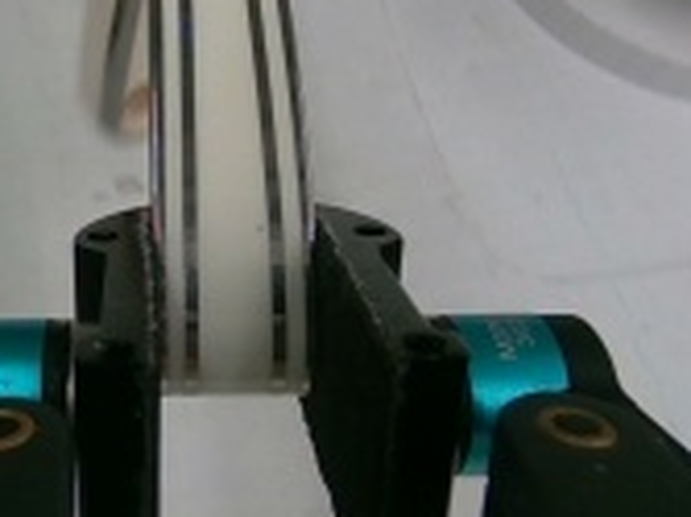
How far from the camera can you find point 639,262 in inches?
11.84

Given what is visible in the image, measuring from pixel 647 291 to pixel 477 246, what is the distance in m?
0.051

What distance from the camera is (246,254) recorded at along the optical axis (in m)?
0.085

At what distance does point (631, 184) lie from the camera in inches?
12.30

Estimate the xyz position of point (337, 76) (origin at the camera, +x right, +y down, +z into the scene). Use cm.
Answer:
(-0.4, -6.1, 30.6)

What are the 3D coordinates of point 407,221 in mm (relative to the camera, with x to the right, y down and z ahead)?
(17, -12, 288)

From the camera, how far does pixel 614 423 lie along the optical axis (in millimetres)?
69

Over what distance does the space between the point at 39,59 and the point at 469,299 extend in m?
0.156

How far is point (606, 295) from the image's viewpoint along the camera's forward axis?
293 mm

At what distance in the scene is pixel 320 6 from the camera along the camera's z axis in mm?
316

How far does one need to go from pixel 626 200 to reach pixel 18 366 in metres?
0.266

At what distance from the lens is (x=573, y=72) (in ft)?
1.072

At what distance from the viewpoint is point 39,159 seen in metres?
0.269

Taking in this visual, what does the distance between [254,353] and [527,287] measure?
21.3 centimetres
